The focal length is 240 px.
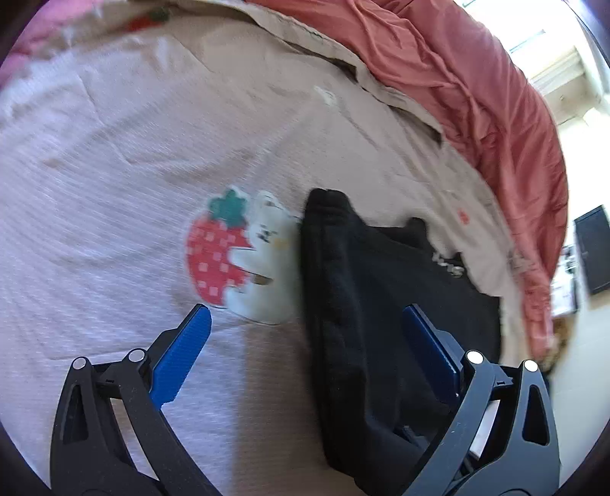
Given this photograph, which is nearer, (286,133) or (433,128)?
(286,133)

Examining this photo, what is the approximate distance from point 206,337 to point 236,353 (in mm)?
26

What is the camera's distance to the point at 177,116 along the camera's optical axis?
0.459 ft

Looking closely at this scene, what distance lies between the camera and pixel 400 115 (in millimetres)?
352

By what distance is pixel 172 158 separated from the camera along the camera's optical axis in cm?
13.2

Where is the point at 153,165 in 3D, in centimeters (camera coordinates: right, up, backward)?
(-9.8, 5.1, -12.3)

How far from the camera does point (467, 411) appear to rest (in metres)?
0.039

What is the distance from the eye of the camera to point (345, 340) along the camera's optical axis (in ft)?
0.388

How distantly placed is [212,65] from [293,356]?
0.864 feet

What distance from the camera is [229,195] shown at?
146mm

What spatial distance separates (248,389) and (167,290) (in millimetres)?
72

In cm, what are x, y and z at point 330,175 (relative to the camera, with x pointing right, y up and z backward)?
(2.4, 6.2, -20.6)

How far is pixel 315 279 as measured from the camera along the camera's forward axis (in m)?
0.136

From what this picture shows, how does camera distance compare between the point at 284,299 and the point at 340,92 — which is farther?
the point at 340,92

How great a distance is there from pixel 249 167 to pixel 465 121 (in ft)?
1.753

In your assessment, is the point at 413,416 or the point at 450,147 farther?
the point at 450,147

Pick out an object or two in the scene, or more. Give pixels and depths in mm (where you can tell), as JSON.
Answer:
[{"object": "white cover", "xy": [95, 198]}, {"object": "coral blanket", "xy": [476, 95], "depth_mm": 346}]

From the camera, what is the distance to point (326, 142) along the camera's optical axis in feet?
0.716
